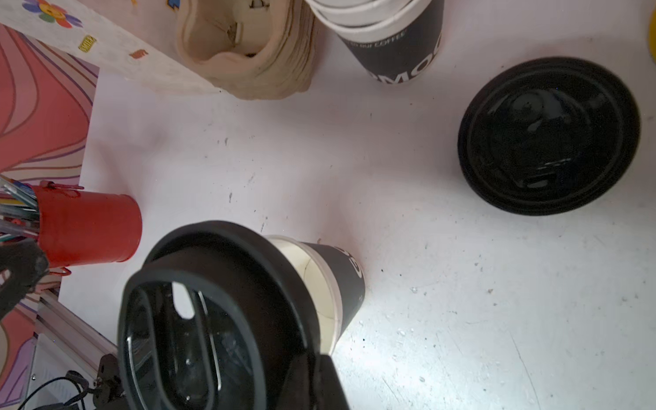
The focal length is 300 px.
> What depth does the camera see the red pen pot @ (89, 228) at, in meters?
0.341
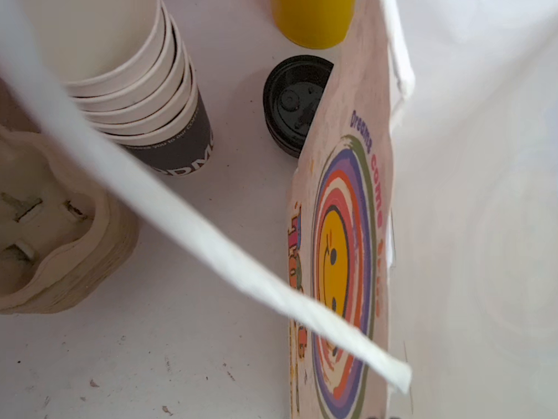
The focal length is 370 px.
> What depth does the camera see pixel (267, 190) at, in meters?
0.393
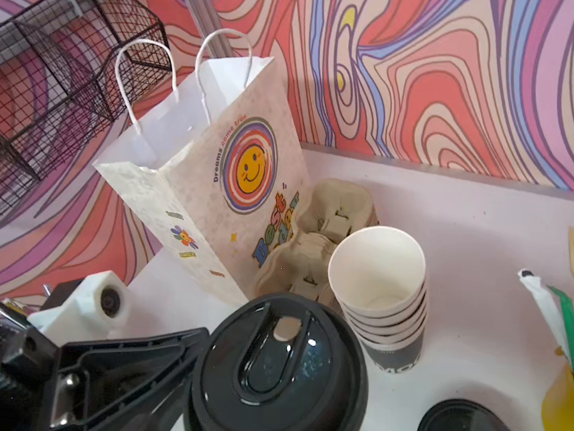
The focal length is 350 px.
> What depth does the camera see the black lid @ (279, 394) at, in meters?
0.148
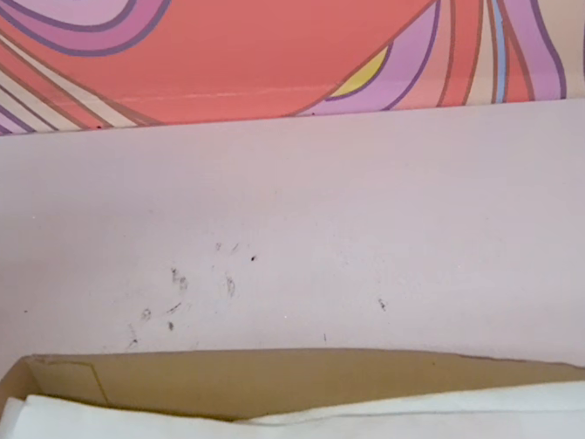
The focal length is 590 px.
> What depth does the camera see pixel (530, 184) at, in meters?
0.339
